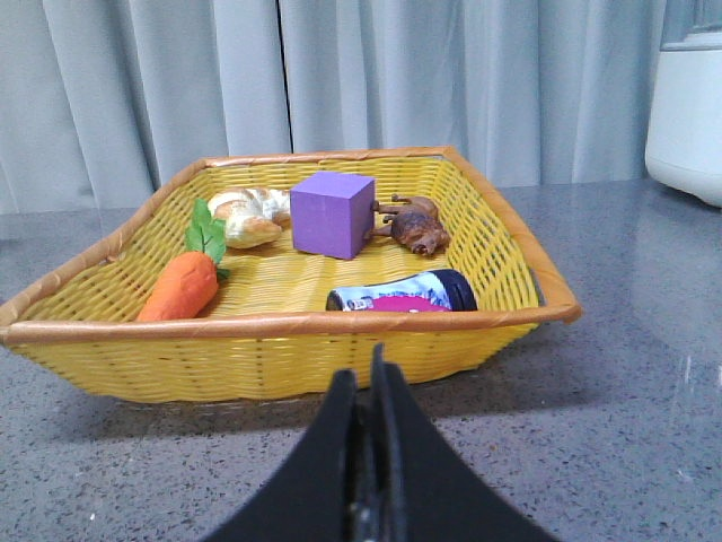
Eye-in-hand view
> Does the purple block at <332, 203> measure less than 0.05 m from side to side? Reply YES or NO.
NO.
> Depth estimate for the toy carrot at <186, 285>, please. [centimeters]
38.4
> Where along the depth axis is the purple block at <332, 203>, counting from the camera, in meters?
0.475
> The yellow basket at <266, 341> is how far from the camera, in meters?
0.262
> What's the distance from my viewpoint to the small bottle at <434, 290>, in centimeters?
30.9
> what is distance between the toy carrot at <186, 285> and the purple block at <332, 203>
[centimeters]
14.8
